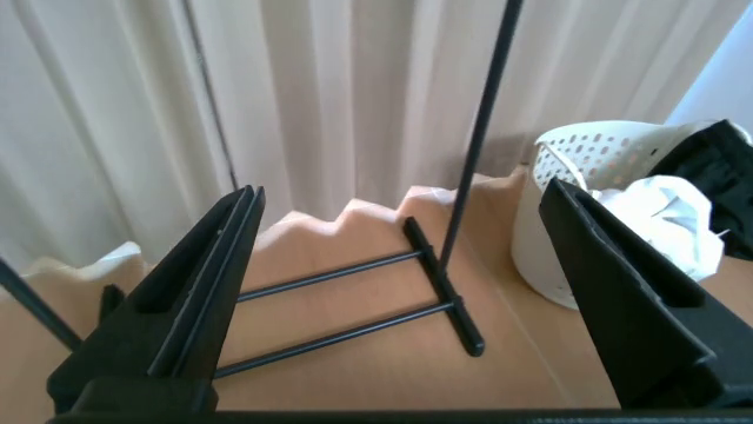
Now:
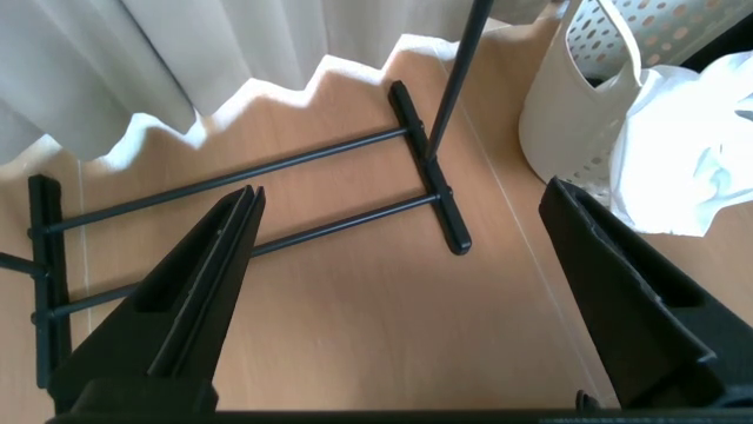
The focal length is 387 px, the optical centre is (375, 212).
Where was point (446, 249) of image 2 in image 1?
[463, 351]
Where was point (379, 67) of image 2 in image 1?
[395, 208]
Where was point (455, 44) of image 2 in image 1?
[453, 191]
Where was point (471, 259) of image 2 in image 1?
[486, 360]
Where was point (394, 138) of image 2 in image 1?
[410, 259]
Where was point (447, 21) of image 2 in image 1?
[447, 175]
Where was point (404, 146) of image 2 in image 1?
[418, 266]
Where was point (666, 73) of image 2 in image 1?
[604, 191]
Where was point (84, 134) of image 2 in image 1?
[157, 252]
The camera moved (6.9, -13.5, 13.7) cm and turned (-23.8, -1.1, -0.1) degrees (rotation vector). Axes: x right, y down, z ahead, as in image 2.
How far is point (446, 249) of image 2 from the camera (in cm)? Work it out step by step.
Same point in image 1: (463, 351)
Lens distortion: small
Corrected for the turn = (463, 351) rotated by (23.8, 1.1, 0.1) degrees = (466, 185)
Shift in y = 185 − 249 = -64 px
Pixels from centre = 185 − 212 = -27 px
Depth = (focal length × move down − pixels from centre × move ahead) / shift = (387 × (-13.5) − (-27) × 13.7) / (-64) = (-5224.5 − (-369.9)) / (-64) = -4854.6 / (-64) = 75.9 cm
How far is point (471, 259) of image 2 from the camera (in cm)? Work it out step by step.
Same point in image 1: (486, 360)
Lens distortion: small
Corrected for the turn = (486, 360) rotated by (23.8, 1.1, 0.1) degrees = (487, 193)
Shift in y = 193 − 259 = -66 px
Pixels from centre = 193 − 212 = -19 px
Depth = (focal length × move down − pixels from centre × move ahead) / shift = (387 × (-13.5) − (-19) × 13.7) / (-66) = (-5224.5 − (-260.3)) / (-66) = -4964.2 / (-66) = 75.2 cm
